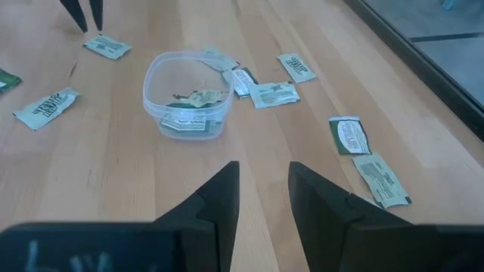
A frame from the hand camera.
**Question:** how far left-right is the paper near 389,193 relative to the hand
In cm, please. Positive means right.
**Answer:** +13.4

**Question:** Distance between end-effector fingertips and the green-and-white sachet near 346,128 in cm?
**Answer:** 21.0

**Question:** Should the gripper go up or down in the onboard camera view so it's aimed squarely at the paper near 389,193?
**Answer:** down

**Question:** How much more must the gripper move forward for its fingers to be level with the paper near 389,193 in cm?
**Answer:** 10.7

